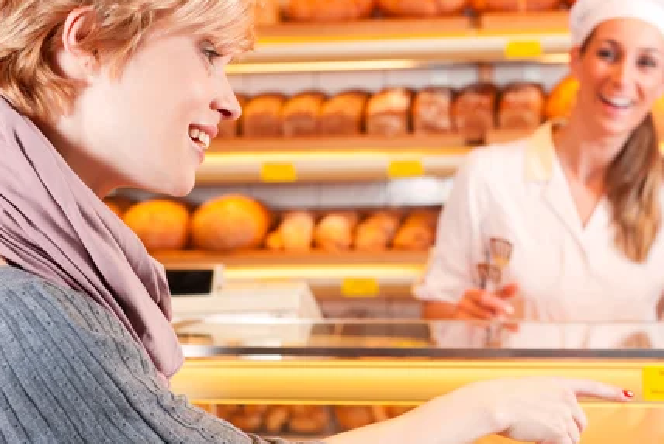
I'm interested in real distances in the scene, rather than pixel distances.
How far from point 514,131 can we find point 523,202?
132 cm

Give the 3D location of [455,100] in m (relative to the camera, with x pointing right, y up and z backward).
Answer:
(0.49, 0.48, -3.97)

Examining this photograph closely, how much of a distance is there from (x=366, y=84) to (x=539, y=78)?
2.41 ft

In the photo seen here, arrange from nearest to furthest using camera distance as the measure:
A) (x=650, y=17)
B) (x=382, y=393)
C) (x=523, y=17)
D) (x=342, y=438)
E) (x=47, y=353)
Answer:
(x=47, y=353), (x=342, y=438), (x=382, y=393), (x=650, y=17), (x=523, y=17)

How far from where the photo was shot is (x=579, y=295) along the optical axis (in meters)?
2.37

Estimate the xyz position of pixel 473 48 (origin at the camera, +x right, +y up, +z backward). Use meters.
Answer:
(0.52, 0.64, -3.70)

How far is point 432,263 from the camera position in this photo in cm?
255

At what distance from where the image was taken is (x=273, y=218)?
4.24 meters

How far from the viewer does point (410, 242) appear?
3.89 m

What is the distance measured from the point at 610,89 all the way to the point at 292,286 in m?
0.91

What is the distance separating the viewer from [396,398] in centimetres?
151

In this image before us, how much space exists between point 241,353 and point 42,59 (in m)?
0.67

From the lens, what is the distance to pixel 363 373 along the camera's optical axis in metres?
1.52

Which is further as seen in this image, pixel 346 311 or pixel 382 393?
pixel 346 311

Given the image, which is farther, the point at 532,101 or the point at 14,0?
the point at 532,101

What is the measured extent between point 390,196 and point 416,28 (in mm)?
820

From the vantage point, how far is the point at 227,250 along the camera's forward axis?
3991 millimetres

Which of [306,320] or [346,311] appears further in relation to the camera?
[346,311]

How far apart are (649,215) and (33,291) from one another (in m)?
1.79

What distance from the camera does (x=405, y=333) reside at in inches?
63.9

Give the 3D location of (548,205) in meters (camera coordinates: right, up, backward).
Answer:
(0.53, 0.04, -2.45)

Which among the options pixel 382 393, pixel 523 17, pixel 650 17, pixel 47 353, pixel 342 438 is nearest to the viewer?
pixel 47 353

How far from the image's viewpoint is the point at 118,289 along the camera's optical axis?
3.37ft
